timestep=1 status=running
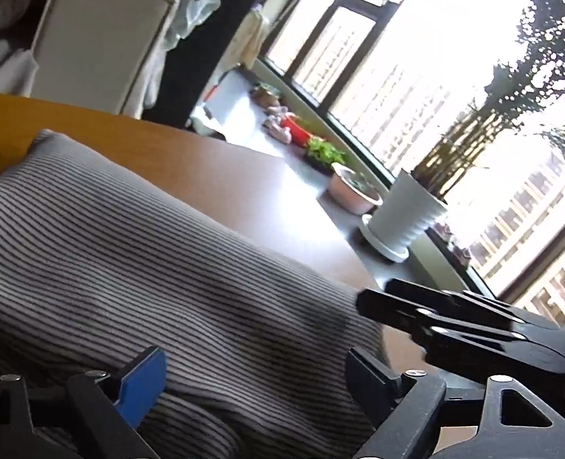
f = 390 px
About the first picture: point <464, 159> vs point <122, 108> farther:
Point <464, 159>.
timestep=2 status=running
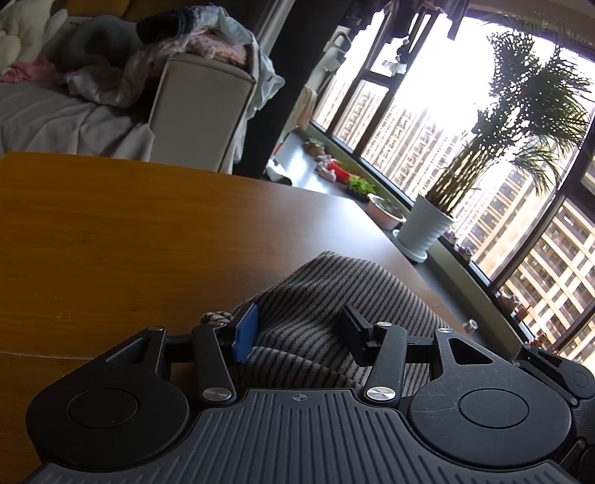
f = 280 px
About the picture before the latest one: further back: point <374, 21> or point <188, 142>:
Point <374, 21>.
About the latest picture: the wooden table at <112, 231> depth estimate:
20.4 cm.
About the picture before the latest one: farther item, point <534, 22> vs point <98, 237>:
Point <534, 22>.
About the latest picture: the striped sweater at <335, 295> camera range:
16.1 cm.
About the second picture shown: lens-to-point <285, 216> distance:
36.2 cm.
